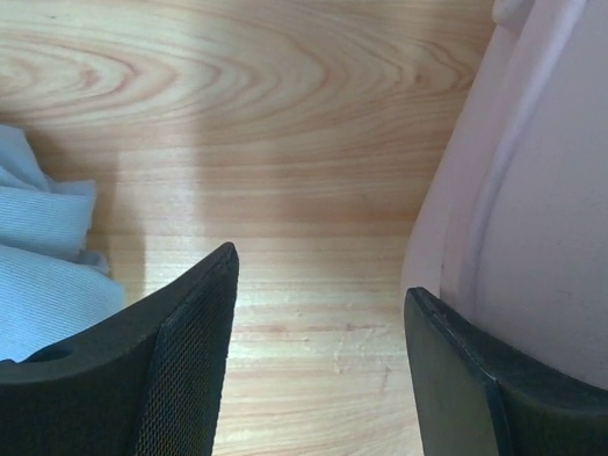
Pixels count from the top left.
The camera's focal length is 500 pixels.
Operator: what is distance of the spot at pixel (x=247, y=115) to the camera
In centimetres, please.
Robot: 23.1
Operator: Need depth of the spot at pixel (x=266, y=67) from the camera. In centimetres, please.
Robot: 22.7
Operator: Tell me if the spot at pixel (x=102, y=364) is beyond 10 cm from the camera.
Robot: no
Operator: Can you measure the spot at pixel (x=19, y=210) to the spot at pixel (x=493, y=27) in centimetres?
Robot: 21.7
